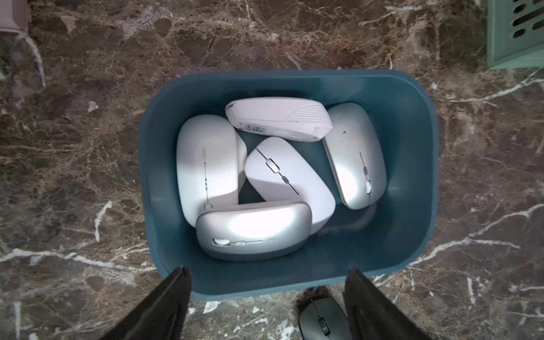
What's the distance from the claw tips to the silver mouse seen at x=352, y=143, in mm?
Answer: I estimate 156 millimeters.
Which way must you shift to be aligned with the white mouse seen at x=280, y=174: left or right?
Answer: Right, as far as I can tell.
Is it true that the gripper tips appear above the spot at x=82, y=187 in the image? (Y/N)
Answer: N.
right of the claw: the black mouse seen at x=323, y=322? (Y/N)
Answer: Y.
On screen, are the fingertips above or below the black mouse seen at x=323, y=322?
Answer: In the shot, the fingertips are above the black mouse seen at x=323, y=322.
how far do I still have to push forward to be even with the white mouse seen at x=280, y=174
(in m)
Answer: Estimated 0.105 meters.
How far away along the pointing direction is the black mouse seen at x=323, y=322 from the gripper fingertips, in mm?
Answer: Still 55 millimeters.
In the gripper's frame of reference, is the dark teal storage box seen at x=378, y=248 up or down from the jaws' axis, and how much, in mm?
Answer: Go 64 millimeters down.
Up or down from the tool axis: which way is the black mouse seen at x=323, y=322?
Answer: Go down.
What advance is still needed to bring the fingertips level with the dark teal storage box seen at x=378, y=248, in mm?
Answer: Close to 74 millimeters.
